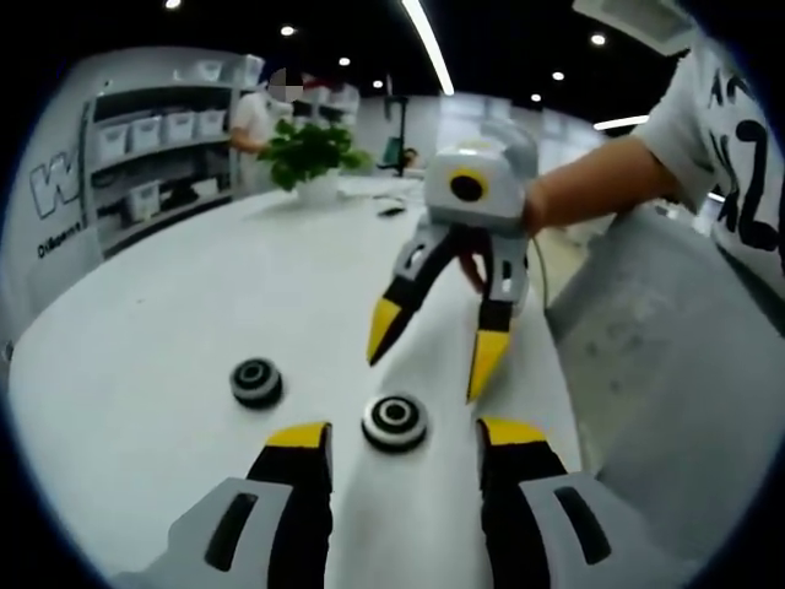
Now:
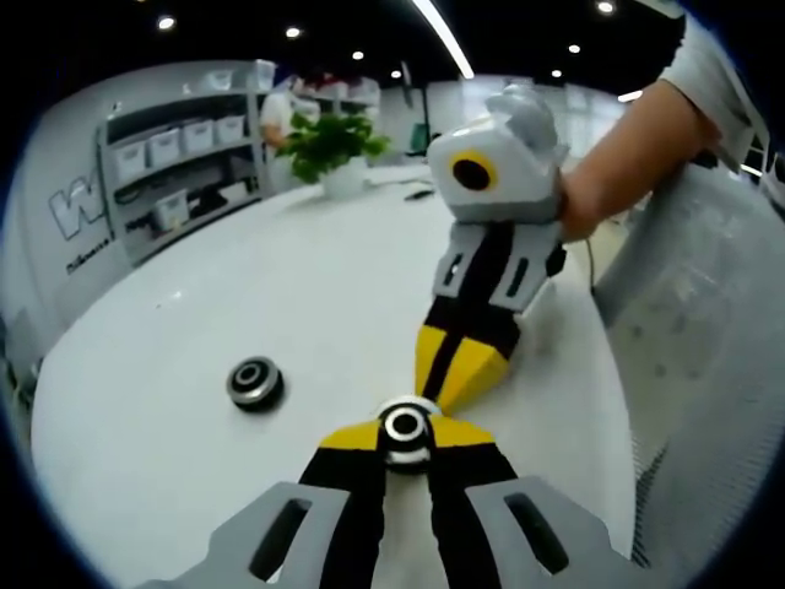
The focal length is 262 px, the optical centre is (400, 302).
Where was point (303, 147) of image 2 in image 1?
[285, 154]
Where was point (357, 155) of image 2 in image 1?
[335, 166]
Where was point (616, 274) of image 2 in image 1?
[571, 296]
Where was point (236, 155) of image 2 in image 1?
[211, 150]
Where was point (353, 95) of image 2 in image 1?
[333, 100]
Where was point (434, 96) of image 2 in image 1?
[413, 110]
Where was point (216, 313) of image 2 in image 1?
[203, 313]
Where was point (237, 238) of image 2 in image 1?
[214, 238]
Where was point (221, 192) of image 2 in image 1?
[193, 186]
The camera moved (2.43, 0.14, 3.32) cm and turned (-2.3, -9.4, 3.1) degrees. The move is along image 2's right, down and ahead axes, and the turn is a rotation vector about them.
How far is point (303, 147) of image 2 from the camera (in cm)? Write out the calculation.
Match in image 1: (285, 154)
Lens distortion: too large to triangulate
Estimated depth ≈ 63.1 cm
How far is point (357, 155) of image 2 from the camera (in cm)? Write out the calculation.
Match in image 1: (335, 166)
Lens distortion: too large to triangulate
Estimated depth ≈ 71.0 cm
